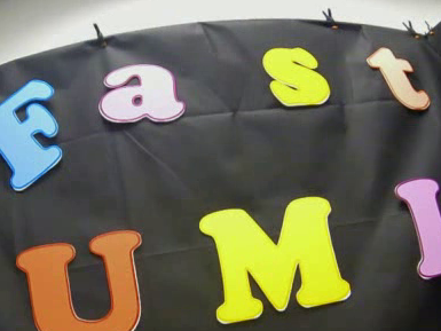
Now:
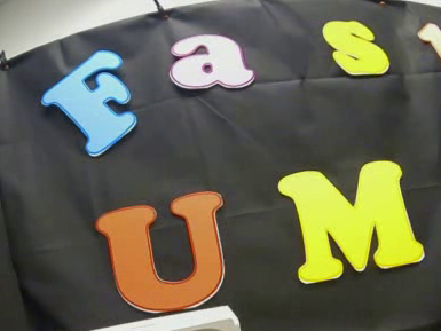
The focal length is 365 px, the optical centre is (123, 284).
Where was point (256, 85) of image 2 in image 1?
[185, 118]
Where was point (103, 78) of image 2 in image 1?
[33, 109]
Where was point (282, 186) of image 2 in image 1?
[203, 224]
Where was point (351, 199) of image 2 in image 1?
[274, 238]
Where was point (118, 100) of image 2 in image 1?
[46, 132]
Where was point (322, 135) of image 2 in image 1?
[249, 171]
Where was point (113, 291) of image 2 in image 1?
[32, 327]
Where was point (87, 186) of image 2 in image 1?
[10, 221]
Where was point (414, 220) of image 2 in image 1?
[340, 257]
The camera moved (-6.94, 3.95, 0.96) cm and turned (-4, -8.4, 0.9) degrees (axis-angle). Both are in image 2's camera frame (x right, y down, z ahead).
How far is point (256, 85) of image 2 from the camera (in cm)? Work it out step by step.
In image 1: (185, 118)
Lens distortion: too large to triangulate
Depth: about 76.0 cm
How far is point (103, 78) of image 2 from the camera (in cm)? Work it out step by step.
In image 1: (33, 109)
Lens distortion: too large to triangulate
Depth: about 86.6 cm
